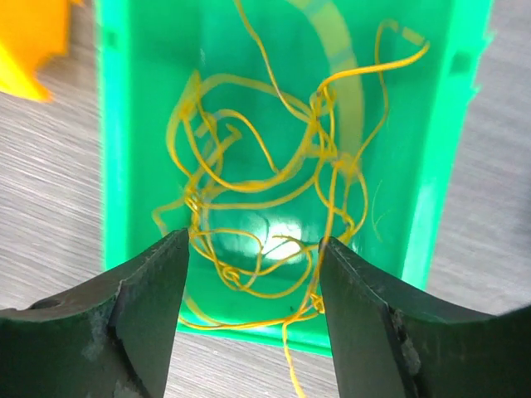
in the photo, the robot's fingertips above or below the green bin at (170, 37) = below
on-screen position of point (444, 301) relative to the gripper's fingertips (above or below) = below
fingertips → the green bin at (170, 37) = 9.4 centimetres
